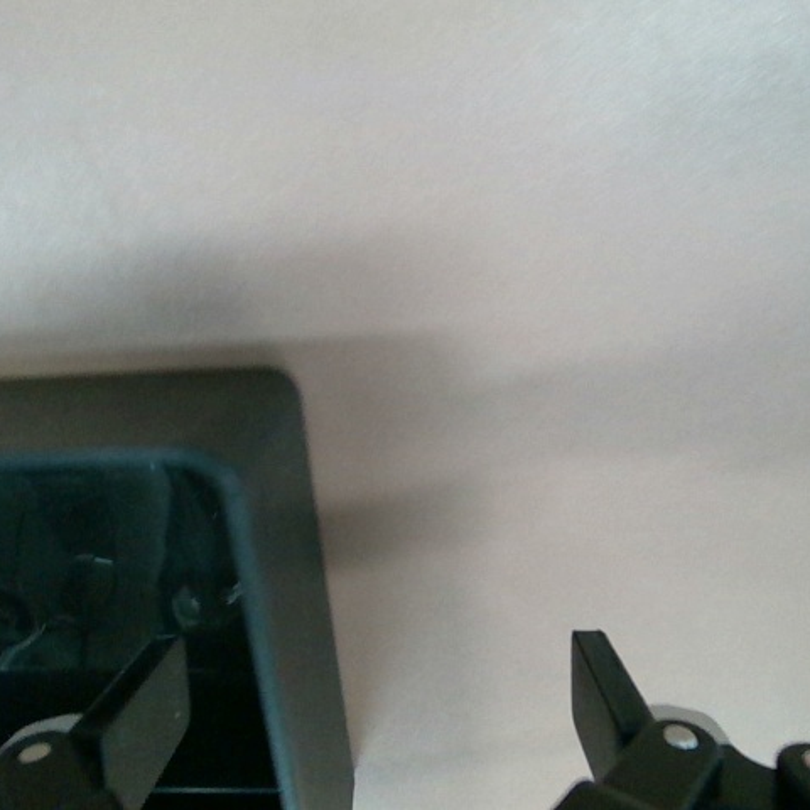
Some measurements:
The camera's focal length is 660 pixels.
Question: Q: fingertip offset to the box at pixel (277,507) in gripper frame?
Answer: left 3.3 cm / up 2.6 cm / forward 3.4 cm

